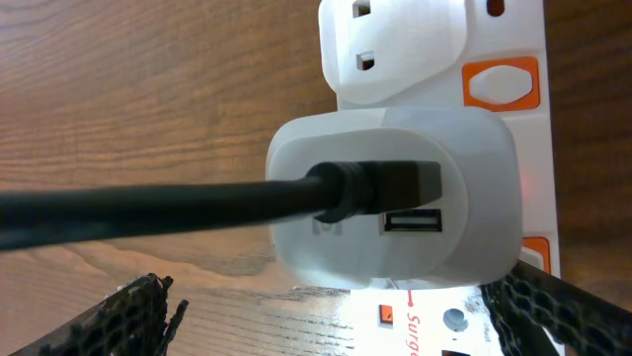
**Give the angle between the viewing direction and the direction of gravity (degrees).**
27

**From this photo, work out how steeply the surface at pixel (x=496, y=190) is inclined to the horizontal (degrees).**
29

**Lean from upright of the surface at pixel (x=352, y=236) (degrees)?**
86

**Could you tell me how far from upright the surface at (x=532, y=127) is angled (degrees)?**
70

